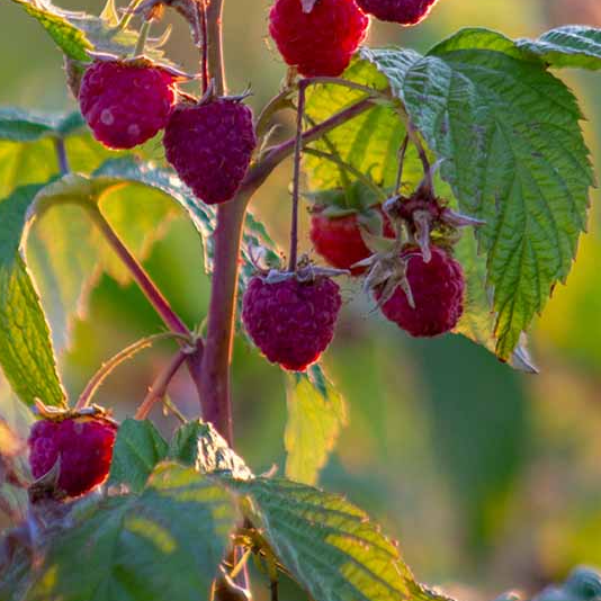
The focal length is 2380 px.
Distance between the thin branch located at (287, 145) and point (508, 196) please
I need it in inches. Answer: 1.7in.
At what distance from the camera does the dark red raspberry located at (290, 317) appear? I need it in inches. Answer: 17.6in.
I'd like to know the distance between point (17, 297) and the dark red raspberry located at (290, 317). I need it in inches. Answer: 2.3in.
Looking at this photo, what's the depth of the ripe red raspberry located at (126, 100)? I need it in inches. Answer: 17.4in.
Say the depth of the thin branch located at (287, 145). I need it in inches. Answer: 17.9in.
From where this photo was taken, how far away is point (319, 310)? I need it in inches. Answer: 17.6in.
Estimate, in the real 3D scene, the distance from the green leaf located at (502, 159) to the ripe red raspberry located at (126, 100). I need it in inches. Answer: 2.8in.
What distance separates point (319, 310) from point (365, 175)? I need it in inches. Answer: 1.4in.
